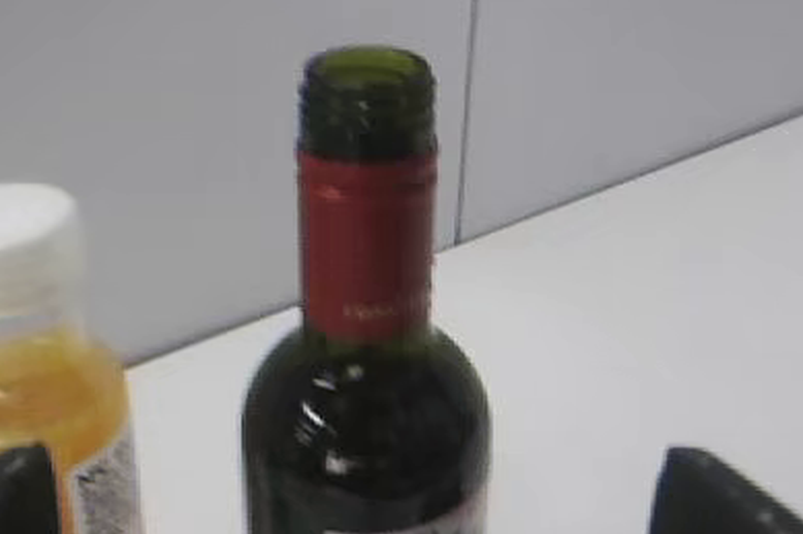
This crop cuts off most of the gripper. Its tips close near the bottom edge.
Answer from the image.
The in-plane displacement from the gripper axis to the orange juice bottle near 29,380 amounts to 8cm to the left and 5cm down.
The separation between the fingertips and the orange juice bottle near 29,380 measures 17cm.
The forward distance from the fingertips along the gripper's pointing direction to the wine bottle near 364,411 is 9cm.
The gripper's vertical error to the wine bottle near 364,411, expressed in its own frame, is 4cm down.
